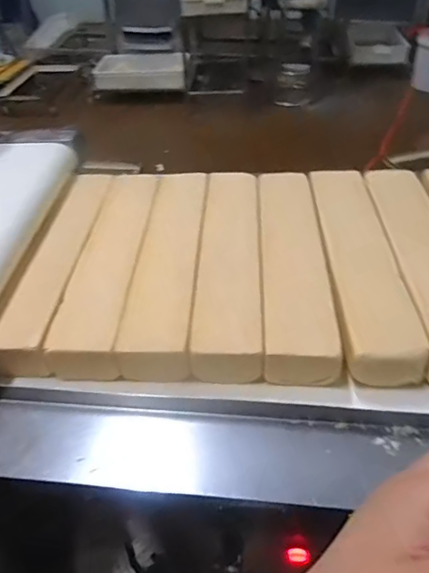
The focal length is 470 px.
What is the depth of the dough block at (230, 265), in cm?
61.2
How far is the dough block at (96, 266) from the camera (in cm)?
62.7
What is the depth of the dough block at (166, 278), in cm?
61.8
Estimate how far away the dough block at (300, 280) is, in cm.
60.8
